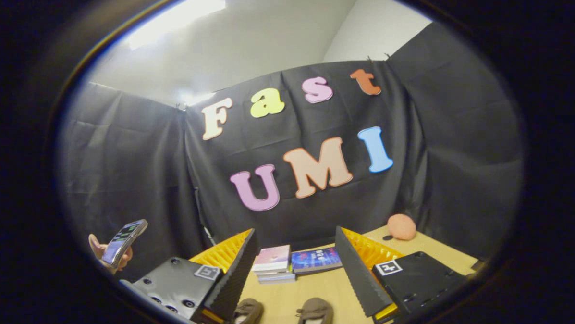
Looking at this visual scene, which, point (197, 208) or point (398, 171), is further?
point (197, 208)

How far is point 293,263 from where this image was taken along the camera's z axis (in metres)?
0.523

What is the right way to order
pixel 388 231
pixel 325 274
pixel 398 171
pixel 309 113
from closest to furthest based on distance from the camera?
pixel 325 274 < pixel 388 231 < pixel 398 171 < pixel 309 113

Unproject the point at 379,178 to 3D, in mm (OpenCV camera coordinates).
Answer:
(557, 109, 841)

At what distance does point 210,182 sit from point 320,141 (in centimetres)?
80.9

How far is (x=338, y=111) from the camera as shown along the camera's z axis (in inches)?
36.75

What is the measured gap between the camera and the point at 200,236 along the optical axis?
2.887ft

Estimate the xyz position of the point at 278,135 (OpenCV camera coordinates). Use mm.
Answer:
(-59, -189, 981)

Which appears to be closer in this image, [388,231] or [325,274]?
[325,274]

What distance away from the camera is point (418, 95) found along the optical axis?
66.0 cm

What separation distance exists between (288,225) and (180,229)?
727mm

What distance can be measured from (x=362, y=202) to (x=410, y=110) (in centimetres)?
78.4

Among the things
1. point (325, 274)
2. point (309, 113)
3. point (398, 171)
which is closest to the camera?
point (325, 274)

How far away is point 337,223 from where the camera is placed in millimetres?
856

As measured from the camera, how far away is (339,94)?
0.946m

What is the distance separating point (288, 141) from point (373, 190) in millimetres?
631

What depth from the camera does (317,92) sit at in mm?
978

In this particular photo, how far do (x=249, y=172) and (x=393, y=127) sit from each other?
998mm

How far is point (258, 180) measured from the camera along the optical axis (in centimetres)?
97.0

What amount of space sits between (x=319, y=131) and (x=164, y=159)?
1044mm

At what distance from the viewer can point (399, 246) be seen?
0.448 meters

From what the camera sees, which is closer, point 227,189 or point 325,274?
point 325,274

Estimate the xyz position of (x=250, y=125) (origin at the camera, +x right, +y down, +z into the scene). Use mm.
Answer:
(-255, -286, 1023)
